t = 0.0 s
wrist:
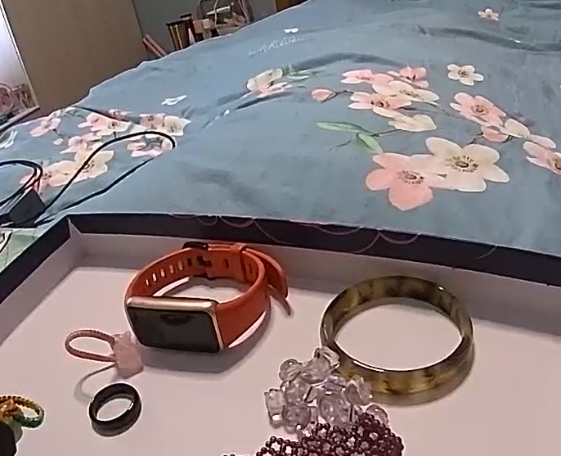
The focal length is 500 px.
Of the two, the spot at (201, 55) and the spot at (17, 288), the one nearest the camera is the spot at (17, 288).
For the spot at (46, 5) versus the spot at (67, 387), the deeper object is the spot at (46, 5).
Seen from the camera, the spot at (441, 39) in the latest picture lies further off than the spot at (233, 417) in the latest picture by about 31 in.
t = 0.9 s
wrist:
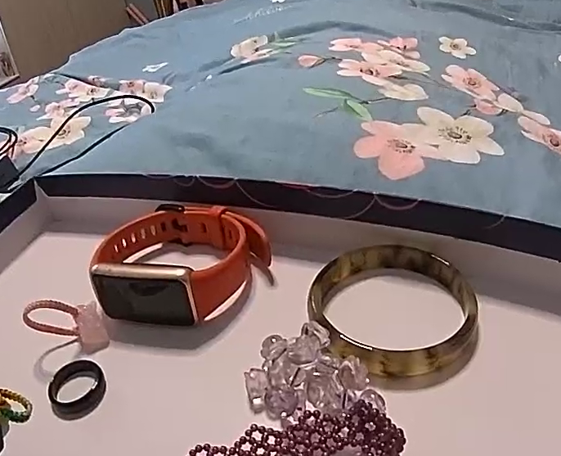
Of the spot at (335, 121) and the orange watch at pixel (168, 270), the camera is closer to the orange watch at pixel (168, 270).
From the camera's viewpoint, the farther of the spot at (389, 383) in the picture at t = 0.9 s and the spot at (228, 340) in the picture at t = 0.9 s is the spot at (228, 340) in the picture at t = 0.9 s.
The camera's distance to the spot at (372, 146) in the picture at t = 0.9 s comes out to 17 in.
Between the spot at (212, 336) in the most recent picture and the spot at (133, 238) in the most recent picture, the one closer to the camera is the spot at (212, 336) in the most recent picture.
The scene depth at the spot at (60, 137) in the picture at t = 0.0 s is 38 in.
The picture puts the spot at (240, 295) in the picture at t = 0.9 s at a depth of 8 in.
